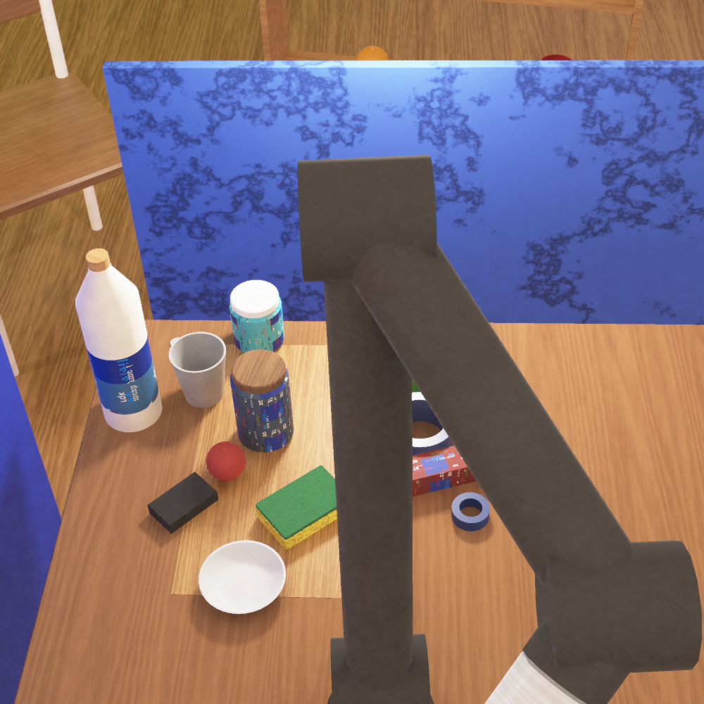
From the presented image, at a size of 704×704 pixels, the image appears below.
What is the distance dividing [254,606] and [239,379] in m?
0.314

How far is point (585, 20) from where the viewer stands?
3.812 m

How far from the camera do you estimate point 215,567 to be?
1.620 metres

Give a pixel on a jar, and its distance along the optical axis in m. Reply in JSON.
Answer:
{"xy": [256, 316], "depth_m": 1.850}

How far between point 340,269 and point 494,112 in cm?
106.7

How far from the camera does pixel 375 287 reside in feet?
3.176

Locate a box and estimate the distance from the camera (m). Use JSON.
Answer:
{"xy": [183, 502], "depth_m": 1.686}

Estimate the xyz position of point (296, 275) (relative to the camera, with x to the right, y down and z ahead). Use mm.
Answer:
(-104, -142, 2241)

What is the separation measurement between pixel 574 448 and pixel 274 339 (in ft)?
1.615

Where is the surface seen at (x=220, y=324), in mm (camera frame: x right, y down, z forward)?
(-215, -45, 1967)

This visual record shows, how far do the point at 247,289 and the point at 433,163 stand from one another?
0.410m

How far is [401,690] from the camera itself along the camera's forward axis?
133.5 cm

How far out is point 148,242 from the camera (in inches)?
86.53

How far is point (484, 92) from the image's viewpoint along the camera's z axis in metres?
1.942

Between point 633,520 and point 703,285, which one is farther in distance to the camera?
point 703,285

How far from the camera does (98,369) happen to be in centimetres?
172.4

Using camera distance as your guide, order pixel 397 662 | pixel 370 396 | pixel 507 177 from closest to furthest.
pixel 370 396 < pixel 397 662 < pixel 507 177

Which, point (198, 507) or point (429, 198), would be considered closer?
point (429, 198)

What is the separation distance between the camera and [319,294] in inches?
89.47
